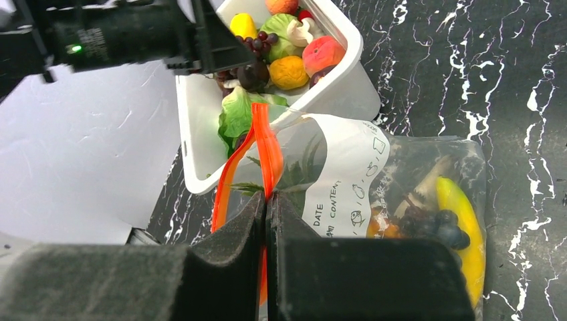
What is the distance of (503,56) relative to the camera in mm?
359

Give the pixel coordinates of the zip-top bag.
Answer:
(401, 168)

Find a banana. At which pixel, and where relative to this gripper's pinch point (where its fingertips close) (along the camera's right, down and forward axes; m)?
(469, 219), offset (0.195, 0.039, 0.141)

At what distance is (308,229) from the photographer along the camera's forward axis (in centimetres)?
9.3

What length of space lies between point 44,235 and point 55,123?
0.255m

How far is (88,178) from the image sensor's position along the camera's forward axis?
2.306 feet

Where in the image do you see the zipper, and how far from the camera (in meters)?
[264, 143], 0.148 meters

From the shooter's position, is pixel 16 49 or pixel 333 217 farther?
pixel 16 49

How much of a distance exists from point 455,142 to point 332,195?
0.262 metres

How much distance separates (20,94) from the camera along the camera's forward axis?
597 millimetres

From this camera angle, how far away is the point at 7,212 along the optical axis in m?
0.603

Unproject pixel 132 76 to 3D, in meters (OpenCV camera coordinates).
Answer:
(-0.394, -0.226, 0.749)

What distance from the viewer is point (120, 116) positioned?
0.737 m

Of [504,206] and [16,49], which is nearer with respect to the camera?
[16,49]

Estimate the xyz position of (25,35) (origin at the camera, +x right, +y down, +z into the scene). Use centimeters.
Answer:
(-21.4, -10.6, 23.8)

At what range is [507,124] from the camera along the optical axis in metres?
0.329

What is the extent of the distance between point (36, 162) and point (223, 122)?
0.454 m

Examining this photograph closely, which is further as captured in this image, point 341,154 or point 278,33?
point 278,33

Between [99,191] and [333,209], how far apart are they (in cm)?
74.5

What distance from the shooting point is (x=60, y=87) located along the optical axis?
0.645 metres
